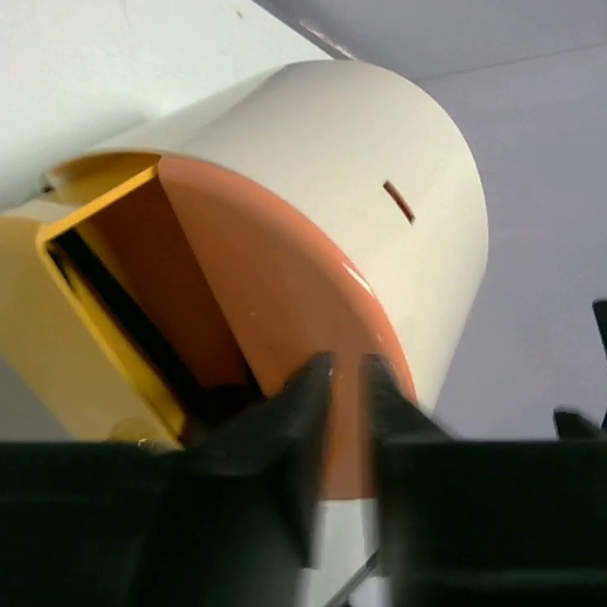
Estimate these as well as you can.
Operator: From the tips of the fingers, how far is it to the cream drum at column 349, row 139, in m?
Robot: 0.126
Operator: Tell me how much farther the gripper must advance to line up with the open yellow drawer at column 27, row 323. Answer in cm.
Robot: 2.9
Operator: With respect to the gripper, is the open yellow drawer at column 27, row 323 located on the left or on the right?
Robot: left
